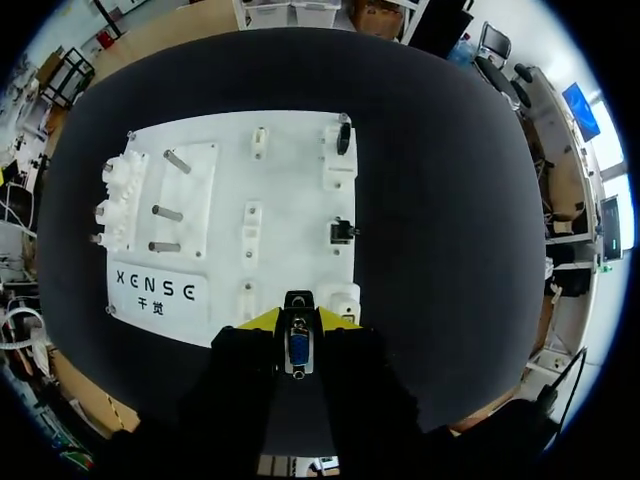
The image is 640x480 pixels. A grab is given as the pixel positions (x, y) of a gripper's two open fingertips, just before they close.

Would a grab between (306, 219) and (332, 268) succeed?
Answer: No

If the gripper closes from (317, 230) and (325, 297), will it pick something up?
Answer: No

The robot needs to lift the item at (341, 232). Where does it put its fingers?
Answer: [[316, 233], [362, 235]]

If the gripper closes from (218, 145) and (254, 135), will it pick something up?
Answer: No

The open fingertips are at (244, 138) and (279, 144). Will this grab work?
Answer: Yes

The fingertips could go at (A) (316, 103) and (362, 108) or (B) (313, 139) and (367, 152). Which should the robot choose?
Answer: B

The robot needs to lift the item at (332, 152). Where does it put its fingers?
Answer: [[316, 143], [364, 150]]

